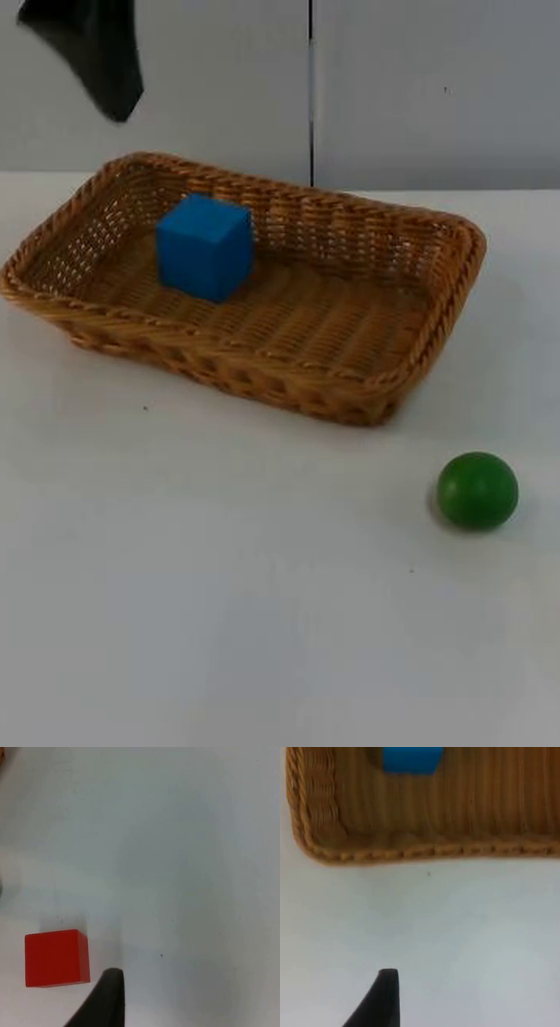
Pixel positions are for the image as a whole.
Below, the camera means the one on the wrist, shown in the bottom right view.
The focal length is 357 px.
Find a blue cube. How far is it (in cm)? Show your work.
Pixel: (412, 759)
Edges: (383, 761), (440, 761)
Size in pixels = 440 - 383 = 57 px
Physical size ≈ 5.0 cm
Distance from the camera = focal length · physical size / size in pixels = 357 · 5.0 / 57 = 31.3 cm
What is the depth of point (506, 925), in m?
0.364
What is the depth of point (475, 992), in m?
0.359
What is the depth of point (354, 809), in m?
0.351
